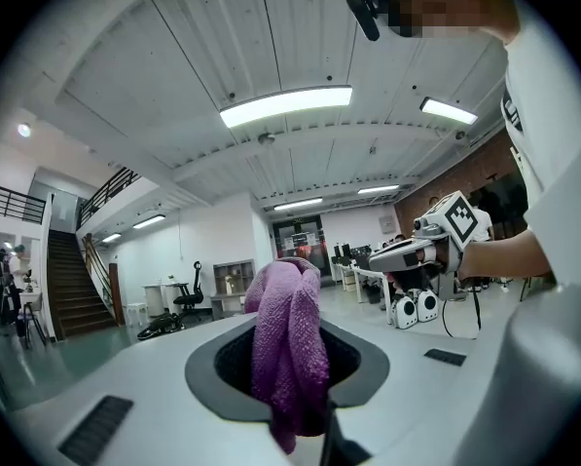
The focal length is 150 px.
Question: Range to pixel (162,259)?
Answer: Roughly 2.98 m.

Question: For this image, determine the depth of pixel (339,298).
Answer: I'd say 3.31 m.

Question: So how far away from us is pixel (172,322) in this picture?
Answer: That's 1.70 m.

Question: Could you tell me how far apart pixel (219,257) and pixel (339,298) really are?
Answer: ~2.94 m

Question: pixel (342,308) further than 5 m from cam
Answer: no

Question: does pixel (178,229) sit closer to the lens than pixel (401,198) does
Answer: yes

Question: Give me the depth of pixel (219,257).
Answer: Around 2.89 m.

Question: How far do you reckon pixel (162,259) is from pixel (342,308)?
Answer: Around 4.41 m.

